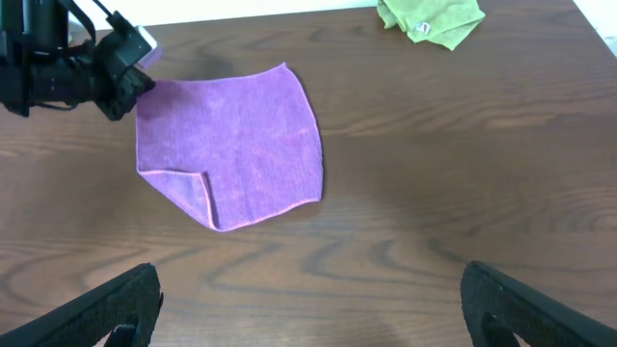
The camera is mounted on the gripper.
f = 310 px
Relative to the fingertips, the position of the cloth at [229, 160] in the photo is higher.
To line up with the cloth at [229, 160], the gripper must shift left.
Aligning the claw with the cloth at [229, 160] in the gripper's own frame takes 12.7 centimeters left and 12.6 centimeters down.
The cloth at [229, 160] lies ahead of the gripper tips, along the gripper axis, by 40.4 centimeters.
